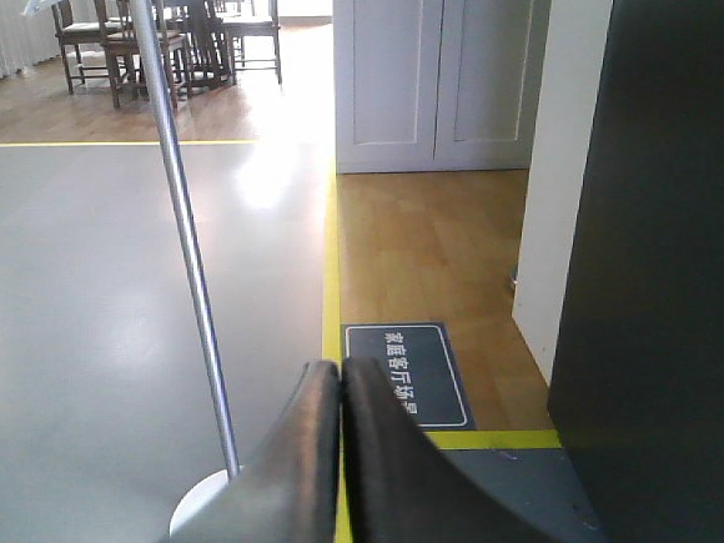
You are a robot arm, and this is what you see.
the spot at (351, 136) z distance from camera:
9 feet.
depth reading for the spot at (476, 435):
5 feet.
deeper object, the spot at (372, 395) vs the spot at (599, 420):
The spot at (599, 420).
